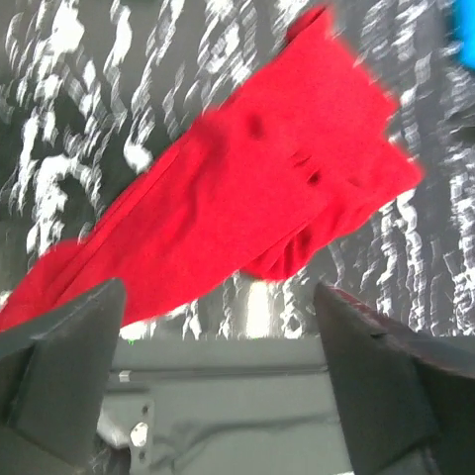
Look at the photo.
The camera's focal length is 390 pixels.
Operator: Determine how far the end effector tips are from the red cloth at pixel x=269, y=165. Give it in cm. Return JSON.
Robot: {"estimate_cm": 25.0}
